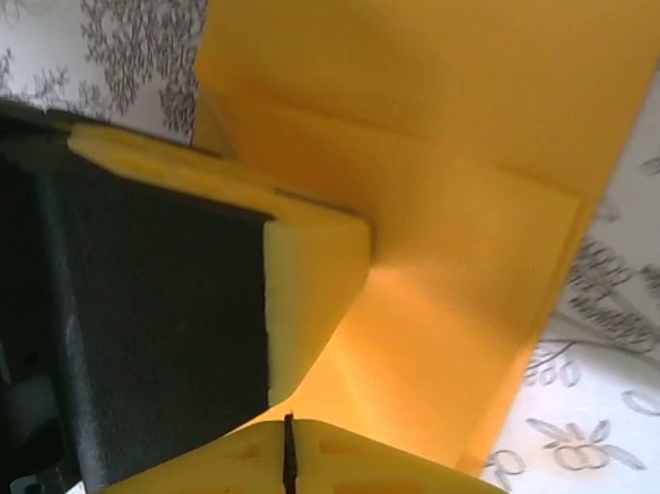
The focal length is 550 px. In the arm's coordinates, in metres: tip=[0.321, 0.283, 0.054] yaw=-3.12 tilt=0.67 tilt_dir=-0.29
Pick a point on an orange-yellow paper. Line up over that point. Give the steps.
Orange-yellow paper: at (434, 62)
Going straight down, the gripper lands at: (396, 352)
Error right in the picture: about 0.006 m
Error up in the picture: about 0.064 m
Picture right, in the arm's axes = (cos(yaw), sin(yaw)) = (cos(-3.12), sin(-3.12)) = (-1.000, -0.022)
Picture up, in the arm's axes = (-sin(yaw), cos(yaw)) = (0.022, -1.000)
Move = error right * picture right + error up * picture up = 0.006 * (-1.000, -0.022) + 0.064 * (0.022, -1.000) = (-0.005, -0.064) m
Target = tip + move = (0.321, 0.283) + (-0.005, -0.064) = (0.316, 0.219) m
Distance to move = sqrt((-0.005)^2 + (-0.064)^2) = 0.064 m
Lined up before the move (within 0.02 m)? 0.064 >= 0.02, so no
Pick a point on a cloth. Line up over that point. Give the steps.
Cloth: at (611, 446)
Going straight down, the gripper lands at: (396, 352)
Error right in the picture: about 0.044 m
Error up in the picture: about -0.008 m
Picture right, in the arm's axes = (cos(yaw), sin(yaw)) = (cos(-3.12), sin(-3.12)) = (-1.000, -0.022)
Picture up, in the arm's axes = (-sin(yaw), cos(yaw)) = (0.022, -1.000)
Move = error right * picture right + error up * picture up = 0.044 * (-1.000, -0.022) + (-0.008) * (0.022, -1.000) = (-0.044, 0.007) m
Target = tip + move = (0.321, 0.283) + (-0.044, 0.007) = (0.277, 0.290) m
Distance to move = sqrt((-0.044)^2 + 0.007^2) = 0.045 m
Lined up before the move (within 0.02 m)? 0.045 >= 0.02, so no
